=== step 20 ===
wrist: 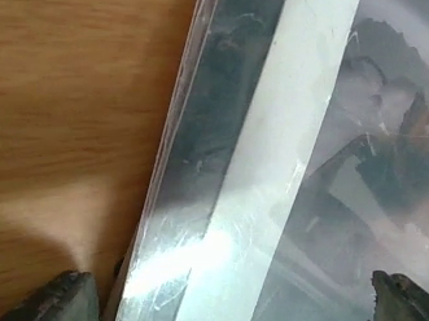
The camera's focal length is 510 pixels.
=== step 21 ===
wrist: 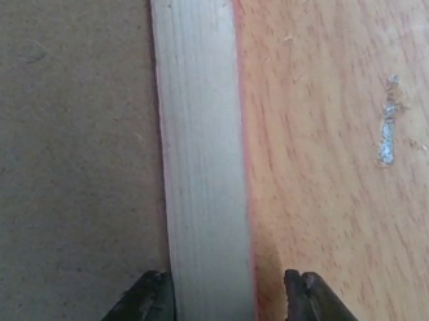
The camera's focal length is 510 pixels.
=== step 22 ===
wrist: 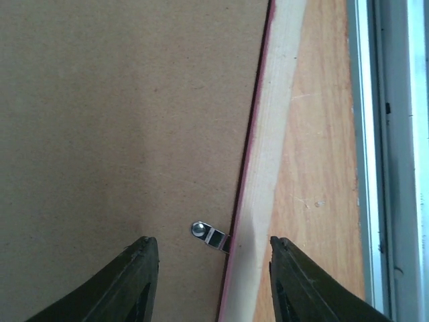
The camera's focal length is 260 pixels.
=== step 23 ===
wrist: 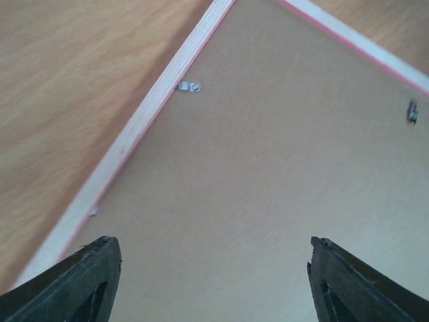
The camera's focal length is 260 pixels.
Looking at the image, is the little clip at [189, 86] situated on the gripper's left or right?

For alignment with the little clip at [189, 86], the direction of travel is left.

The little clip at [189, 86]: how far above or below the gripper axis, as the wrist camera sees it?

Relative to where the jaws point in the wrist view, the little clip at [189, 86] is 2.8 centimeters up.

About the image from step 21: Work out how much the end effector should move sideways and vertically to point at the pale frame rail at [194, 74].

The lateral and vertical move bringing the gripper in line with the pale frame rail at [194, 74] is 0.8 centimeters to the left and 3.6 centimeters up.

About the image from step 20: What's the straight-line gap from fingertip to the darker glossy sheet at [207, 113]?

The darker glossy sheet at [207, 113] lies roughly 3.7 centimeters from the fingertips.

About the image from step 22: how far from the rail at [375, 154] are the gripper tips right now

Straight-line range from the fingertips to the rail at [375, 154]: 11.8 centimeters.

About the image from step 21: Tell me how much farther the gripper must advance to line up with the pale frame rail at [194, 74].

The forward distance from the fingertips along the tool axis to the pale frame rail at [194, 74] is 2.5 centimeters.

